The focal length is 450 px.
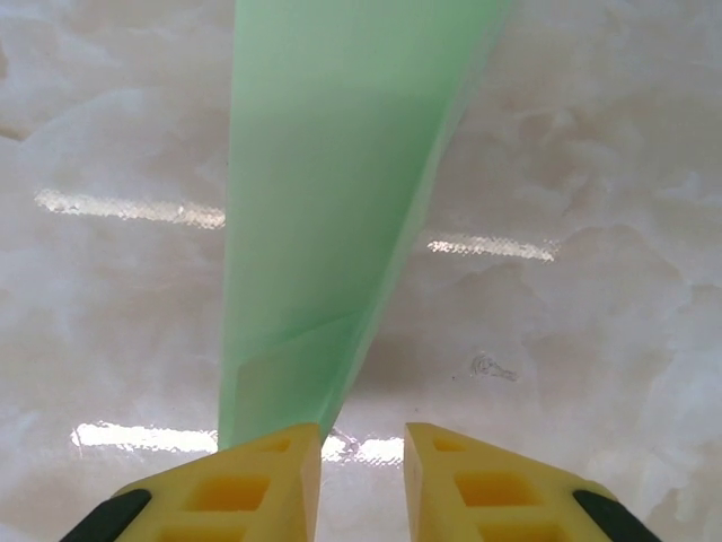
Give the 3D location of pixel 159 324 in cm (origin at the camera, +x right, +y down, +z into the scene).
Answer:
(-5.5, 1.3, 12.0)

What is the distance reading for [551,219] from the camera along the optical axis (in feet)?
0.409

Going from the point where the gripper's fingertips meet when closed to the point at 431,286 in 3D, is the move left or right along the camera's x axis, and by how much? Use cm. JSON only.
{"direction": "right", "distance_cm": 1.9}

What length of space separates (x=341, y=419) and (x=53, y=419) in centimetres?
7.9

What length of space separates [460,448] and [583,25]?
0.375ft

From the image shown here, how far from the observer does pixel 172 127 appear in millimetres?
113

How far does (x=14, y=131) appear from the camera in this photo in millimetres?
110

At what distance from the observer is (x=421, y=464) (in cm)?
7.1

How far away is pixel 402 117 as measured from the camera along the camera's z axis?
0.118 meters

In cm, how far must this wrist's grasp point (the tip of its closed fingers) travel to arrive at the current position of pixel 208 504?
3.5

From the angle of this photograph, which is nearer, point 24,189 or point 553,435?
point 24,189

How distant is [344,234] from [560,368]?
2.96 inches

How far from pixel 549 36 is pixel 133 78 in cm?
10.9

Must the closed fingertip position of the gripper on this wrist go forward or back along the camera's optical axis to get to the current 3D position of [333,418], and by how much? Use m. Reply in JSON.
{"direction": "forward", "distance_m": 0.034}

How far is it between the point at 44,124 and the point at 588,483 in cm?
14.0

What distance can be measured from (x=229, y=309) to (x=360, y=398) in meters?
0.044

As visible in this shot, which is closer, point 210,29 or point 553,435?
point 210,29

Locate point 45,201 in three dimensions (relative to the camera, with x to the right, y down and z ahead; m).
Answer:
(-0.081, -0.019, 0.113)

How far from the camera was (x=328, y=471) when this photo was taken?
0.425 ft

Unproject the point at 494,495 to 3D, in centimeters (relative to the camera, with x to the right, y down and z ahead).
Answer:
(2.2, 3.5, 7.1)

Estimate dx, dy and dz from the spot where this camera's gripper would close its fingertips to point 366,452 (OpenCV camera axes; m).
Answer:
(0.001, 0.016, 0.036)

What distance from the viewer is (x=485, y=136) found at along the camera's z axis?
120 mm

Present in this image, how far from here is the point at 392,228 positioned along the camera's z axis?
0.398ft

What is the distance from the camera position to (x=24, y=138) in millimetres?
110
